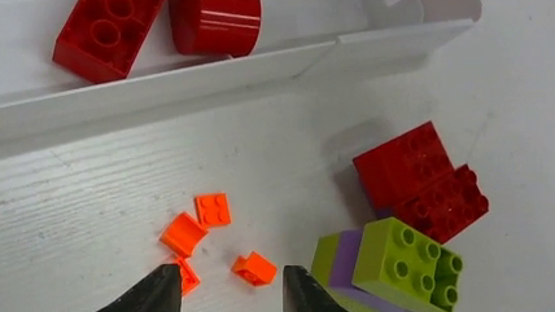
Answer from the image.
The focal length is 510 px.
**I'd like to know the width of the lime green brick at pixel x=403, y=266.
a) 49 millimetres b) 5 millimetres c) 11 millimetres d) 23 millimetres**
a)

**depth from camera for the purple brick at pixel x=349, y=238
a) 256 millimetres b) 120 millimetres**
a)

